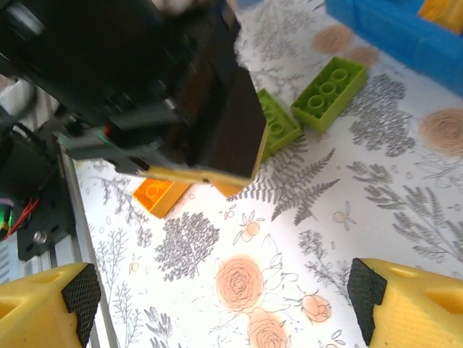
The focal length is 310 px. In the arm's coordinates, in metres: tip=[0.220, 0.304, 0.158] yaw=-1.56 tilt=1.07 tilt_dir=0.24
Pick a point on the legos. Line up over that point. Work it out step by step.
Legos: at (328, 94)
Where the gripper would land: (305, 321)
Error right in the picture: about 0.051 m
Error up in the picture: about 0.164 m
Picture right, in the arm's axes = (cos(yaw), sin(yaw)) = (cos(-1.56), sin(-1.56)) = (0.011, -1.000)
Picture up, in the arm's axes = (-sin(yaw), cos(yaw)) = (1.000, 0.011)
Move = error right * picture right + error up * picture up = 0.051 * (0.011, -1.000) + 0.164 * (1.000, 0.011) = (0.165, -0.049) m
New position = tip + move = (0.220, 0.304) + (0.165, -0.049) = (0.385, 0.255) m
Distance to move = sqrt(0.165^2 + (-0.049)^2) = 0.172 m
Already lined up (within 0.02 m)? 0.172 >= 0.02, so no
